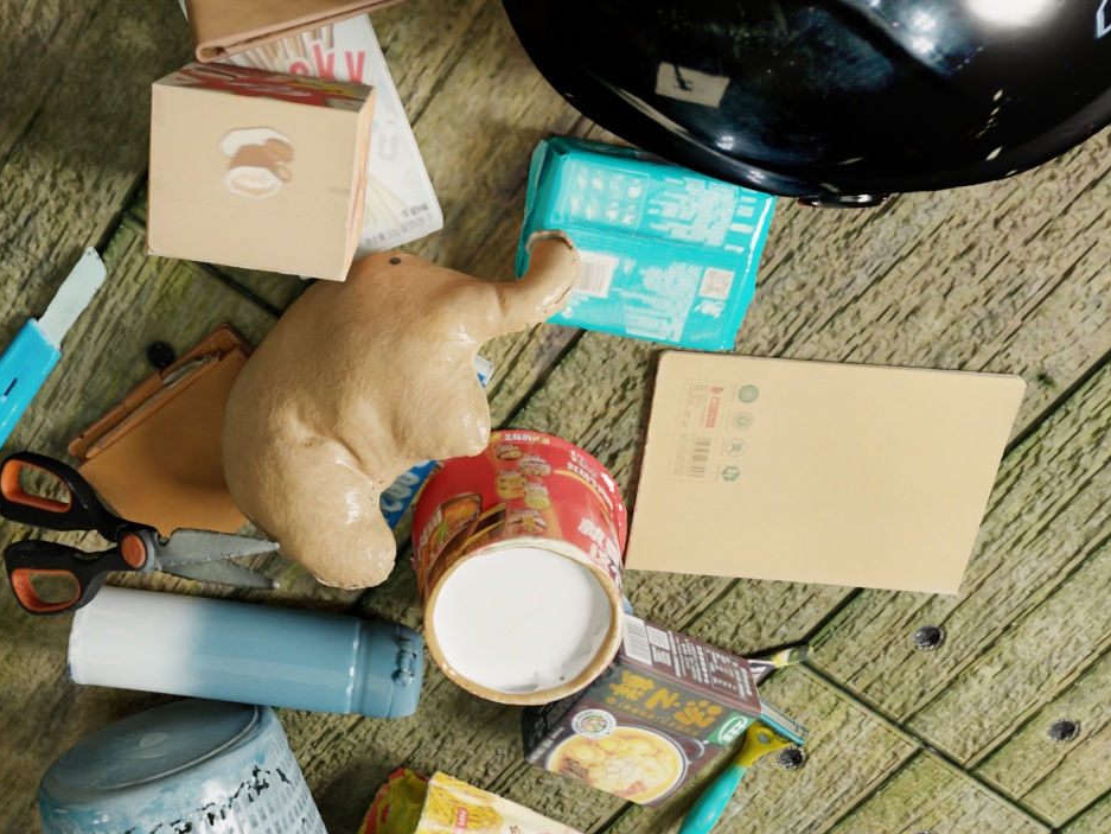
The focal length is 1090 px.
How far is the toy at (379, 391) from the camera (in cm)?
56.6
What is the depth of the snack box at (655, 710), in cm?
68.5
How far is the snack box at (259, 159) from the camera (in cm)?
51.8
